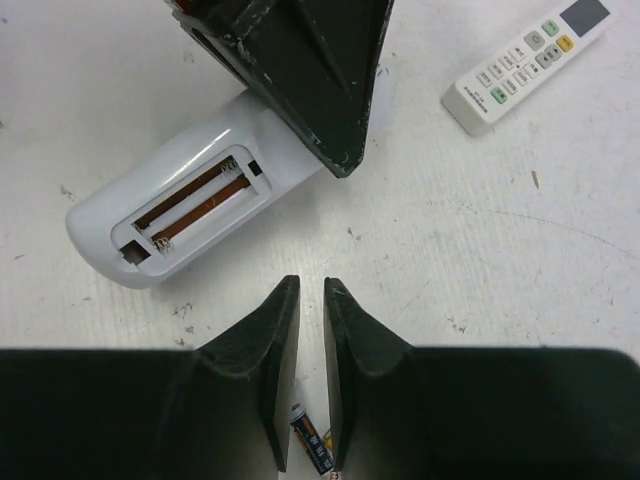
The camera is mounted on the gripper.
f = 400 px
Where along the depth axis is the spot at (x=39, y=284), counting from the camera? Measure in metres. No need to be exact. Answer: 0.19 meters
Looking at this photo, what's the depth of the white remote control seen at (x=190, y=205)? Measure in metres. No need to be exact. Answer: 0.15 meters
Tell me the distance between the spot at (x=339, y=158) and the white remote control seen at (x=190, y=205). Measure in metres. No need to be exact. Answer: 0.06 meters
Depth estimate for the spot at (x=179, y=87), please. Measure in metres. No need to be exact. Answer: 0.23 meters
